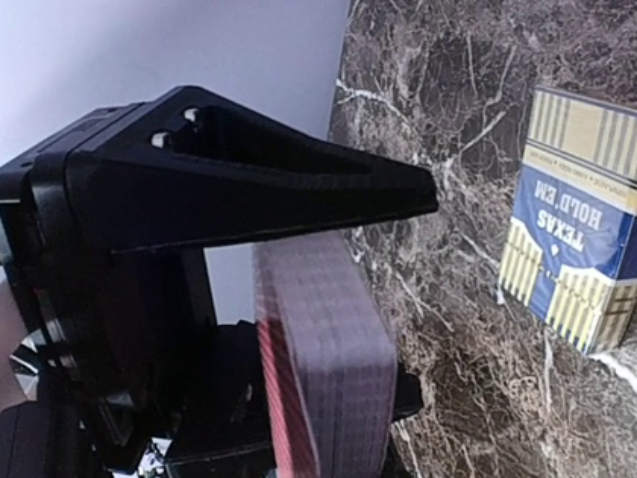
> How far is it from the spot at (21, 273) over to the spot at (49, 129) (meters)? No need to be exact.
0.44 m
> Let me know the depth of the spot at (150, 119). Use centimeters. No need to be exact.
12 cm
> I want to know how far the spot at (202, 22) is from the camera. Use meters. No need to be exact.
0.46 m
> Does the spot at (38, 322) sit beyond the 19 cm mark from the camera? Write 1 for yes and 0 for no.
0
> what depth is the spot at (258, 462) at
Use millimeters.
139 mm
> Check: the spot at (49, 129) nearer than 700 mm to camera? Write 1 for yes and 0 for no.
1
